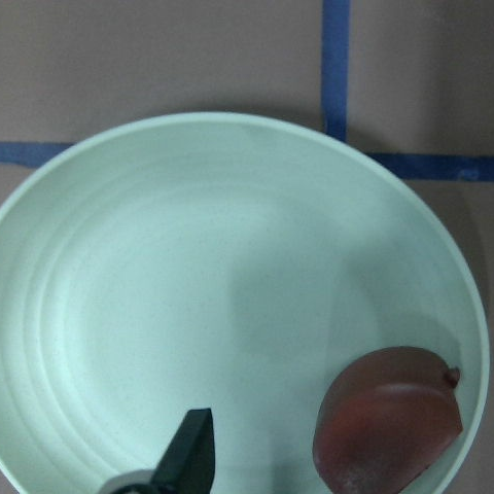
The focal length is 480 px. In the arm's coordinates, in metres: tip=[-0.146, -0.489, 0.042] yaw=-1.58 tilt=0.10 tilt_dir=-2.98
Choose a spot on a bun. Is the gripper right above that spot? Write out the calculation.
Bun: at (390, 420)
Spot straight below the gripper: (352, 397)
Error right in the image ≈ 0.013 m
Error up in the image ≈ -0.005 m
Image right, in the arm's axes = (cos(yaw), sin(yaw)) = (cos(-1.58), sin(-1.58)) = (-0.009, -1.000)
Image up, in the arm's axes = (-sin(yaw), cos(yaw)) = (1.000, -0.009)
Move = error right × image right + error up × image up = 0.013 × (-0.009, -1.000) + (-0.005) × (1.000, -0.009) = (-0.005, -0.013) m
New position = tip + move = (-0.146, -0.489) + (-0.005, -0.013) = (-0.151, -0.502) m
Length of the move = √((-0.005)² + (-0.013)²) = 0.014 m
Lined up (within 0.02 m)? 0.014 < 0.02, so yes
